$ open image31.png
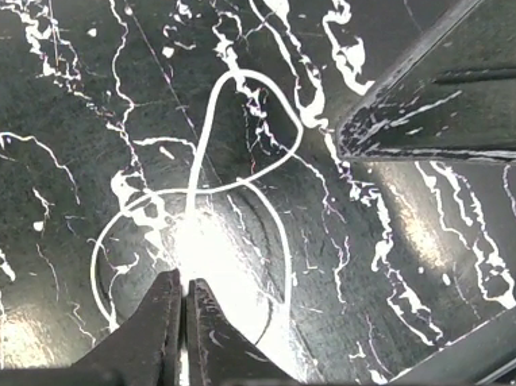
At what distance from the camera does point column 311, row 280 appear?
approximately 343 mm
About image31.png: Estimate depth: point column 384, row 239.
approximately 357 mm
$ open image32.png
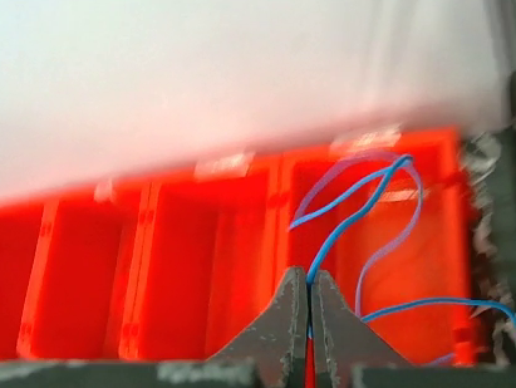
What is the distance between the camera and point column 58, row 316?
approximately 450 mm
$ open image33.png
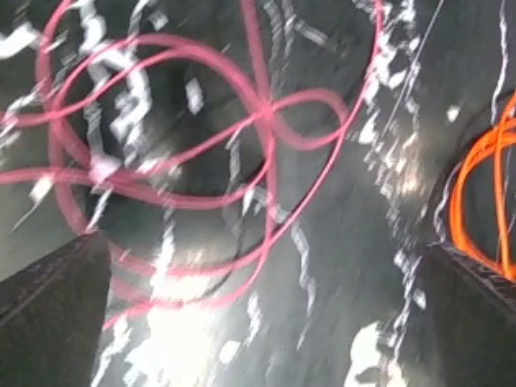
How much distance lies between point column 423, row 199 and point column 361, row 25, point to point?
approximately 72 mm
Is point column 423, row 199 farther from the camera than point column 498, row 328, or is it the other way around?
point column 423, row 199
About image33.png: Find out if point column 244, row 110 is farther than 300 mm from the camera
no
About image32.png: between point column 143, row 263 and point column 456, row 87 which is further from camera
point column 143, row 263
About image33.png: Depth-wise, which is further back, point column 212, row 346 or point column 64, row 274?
point column 212, row 346
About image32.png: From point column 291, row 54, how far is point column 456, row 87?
approximately 110 mm
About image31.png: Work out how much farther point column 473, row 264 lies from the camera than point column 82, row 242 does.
approximately 57 mm
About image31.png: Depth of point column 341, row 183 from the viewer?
approximately 354 mm
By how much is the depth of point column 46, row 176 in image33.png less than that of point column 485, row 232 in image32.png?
117 mm
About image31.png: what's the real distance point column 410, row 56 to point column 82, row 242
approximately 227 mm
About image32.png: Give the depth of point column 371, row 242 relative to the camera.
approximately 372 mm
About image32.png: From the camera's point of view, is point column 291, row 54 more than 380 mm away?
no
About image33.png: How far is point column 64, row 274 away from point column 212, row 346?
approximately 131 mm
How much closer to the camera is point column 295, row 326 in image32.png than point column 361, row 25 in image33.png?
136 mm
